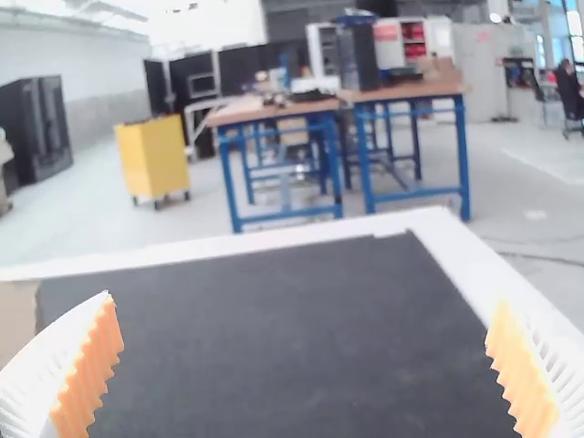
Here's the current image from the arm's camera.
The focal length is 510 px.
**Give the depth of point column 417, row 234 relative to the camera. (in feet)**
3.2 ft.

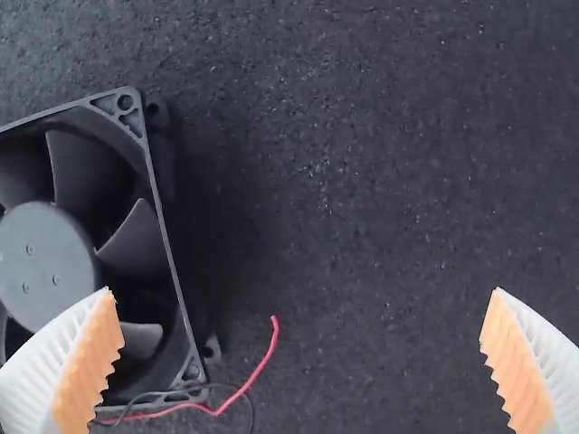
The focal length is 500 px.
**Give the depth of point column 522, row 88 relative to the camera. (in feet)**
0.5 ft.

